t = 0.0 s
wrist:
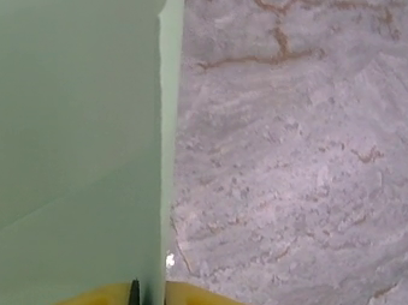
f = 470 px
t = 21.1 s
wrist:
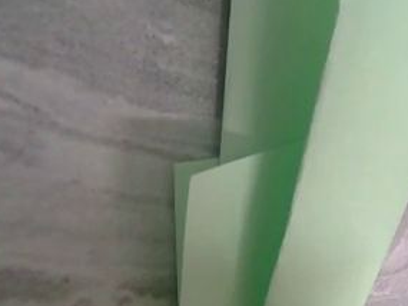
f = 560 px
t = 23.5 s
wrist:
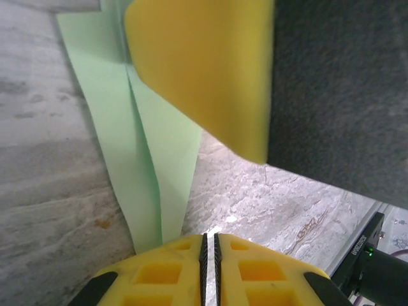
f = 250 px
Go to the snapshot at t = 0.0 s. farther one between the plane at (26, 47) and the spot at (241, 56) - the spot at (241, 56)
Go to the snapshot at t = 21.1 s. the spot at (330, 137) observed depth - 3 inches
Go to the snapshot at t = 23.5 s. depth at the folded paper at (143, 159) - 3 inches
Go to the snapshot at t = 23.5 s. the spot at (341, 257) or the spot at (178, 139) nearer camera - the spot at (178, 139)
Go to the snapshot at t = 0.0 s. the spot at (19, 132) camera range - 4 inches
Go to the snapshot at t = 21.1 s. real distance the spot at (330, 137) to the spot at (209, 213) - 1 inch
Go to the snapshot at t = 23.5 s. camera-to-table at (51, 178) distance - 2 inches
